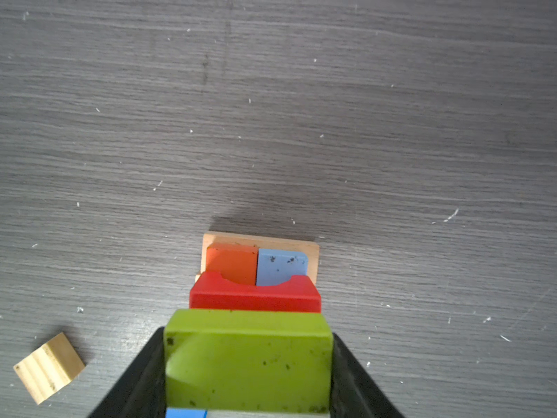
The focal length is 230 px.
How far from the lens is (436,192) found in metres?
0.17

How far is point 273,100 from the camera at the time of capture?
0.515ft

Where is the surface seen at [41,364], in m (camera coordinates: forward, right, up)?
(0.146, -0.163, -0.100)

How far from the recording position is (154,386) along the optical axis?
7.5 cm

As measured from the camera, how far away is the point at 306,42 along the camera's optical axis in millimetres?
156

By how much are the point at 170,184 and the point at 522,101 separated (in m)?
0.23

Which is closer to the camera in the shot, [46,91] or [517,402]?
[46,91]

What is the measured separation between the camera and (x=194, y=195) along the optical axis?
158mm

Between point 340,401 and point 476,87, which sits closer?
point 340,401

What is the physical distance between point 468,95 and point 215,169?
0.17 metres

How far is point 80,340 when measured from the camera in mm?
160

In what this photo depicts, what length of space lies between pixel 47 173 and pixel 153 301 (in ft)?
0.37

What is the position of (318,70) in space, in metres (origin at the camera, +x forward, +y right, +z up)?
(0.157, 0.025, 0.085)

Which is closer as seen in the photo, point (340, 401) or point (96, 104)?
point (340, 401)

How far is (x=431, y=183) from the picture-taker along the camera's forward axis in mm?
165

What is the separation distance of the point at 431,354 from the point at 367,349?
0.143ft

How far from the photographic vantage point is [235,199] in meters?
0.16

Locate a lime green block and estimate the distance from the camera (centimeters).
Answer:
(248, 358), 8.0 centimeters

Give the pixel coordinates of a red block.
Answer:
(256, 296)
